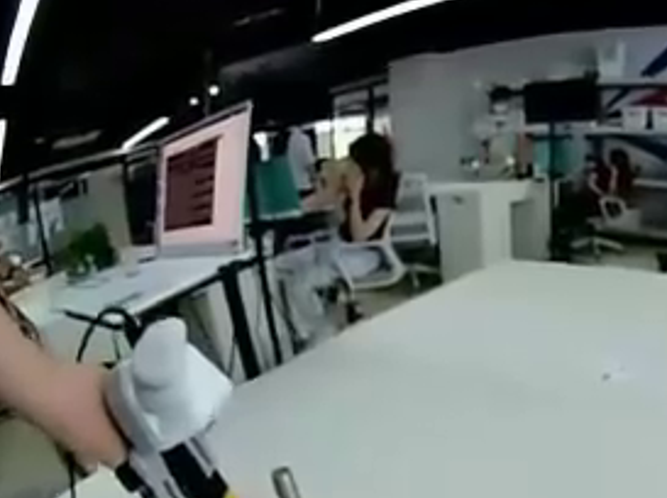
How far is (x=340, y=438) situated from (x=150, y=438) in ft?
0.964

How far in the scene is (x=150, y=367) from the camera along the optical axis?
0.308m

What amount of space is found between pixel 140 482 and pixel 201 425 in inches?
2.77

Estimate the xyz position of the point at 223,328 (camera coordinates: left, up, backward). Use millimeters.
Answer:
(520, -334, -2353)

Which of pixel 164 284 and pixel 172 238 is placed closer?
pixel 164 284

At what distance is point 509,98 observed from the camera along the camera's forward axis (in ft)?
18.329

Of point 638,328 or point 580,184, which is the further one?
point 580,184

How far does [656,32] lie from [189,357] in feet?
19.206

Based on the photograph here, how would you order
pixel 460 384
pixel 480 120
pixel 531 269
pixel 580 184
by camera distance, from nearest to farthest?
pixel 460 384 < pixel 531 269 < pixel 580 184 < pixel 480 120

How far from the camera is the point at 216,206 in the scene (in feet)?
2.934

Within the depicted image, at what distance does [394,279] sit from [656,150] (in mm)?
3518

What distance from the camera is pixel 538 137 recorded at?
4.403 meters

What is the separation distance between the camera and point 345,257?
2723mm

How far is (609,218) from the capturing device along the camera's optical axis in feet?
13.638

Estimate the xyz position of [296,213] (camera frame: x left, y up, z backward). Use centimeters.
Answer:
(17.3, 16.4, -237.5)

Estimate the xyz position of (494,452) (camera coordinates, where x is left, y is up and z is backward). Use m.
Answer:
(-0.155, -0.202, -0.463)

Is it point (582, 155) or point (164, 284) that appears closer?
point (164, 284)

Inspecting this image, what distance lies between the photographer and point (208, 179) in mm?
918

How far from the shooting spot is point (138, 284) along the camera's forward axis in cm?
86.8

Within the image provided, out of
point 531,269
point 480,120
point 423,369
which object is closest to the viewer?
point 423,369

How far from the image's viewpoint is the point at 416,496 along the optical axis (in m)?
0.422

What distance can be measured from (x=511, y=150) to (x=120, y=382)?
517.0 cm

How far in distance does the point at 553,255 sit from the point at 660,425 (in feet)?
13.000
